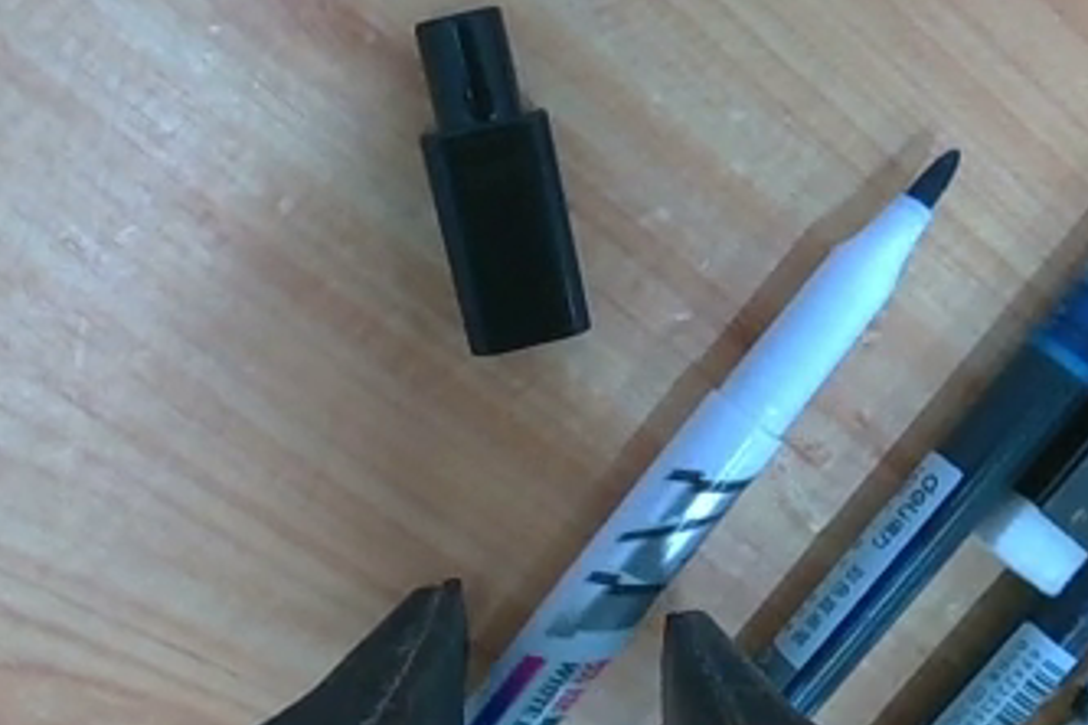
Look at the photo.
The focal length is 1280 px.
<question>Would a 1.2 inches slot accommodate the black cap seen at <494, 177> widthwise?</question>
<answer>Yes.</answer>
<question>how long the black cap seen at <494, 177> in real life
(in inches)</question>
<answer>It comes to about 1.3 inches.</answer>
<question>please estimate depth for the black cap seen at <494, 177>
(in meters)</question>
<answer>The camera is 0.126 meters from the black cap seen at <494, 177>.</answer>
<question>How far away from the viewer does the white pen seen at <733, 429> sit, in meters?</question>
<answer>0.143 meters or so.</answer>
